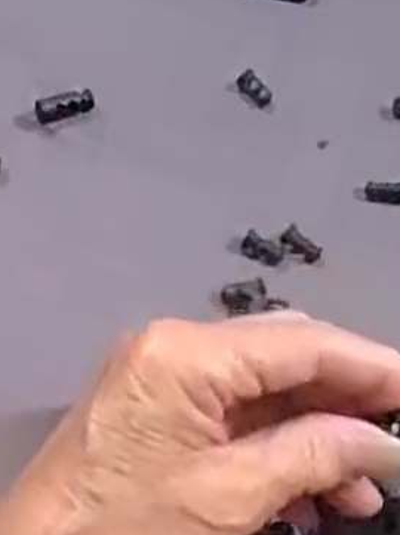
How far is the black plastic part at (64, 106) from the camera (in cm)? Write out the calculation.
Edge pixels: (34, 114), (94, 97)
Actual span ~ 2.6 cm
Apparent span = sqrt((94 - 34)**2 + (114 - 97)**2) = 62 px
Focal length ~ 950 px
Distance from the camera = focal length * actual span / apparent span = 950 * 2.6 / 62 = 39.8 cm
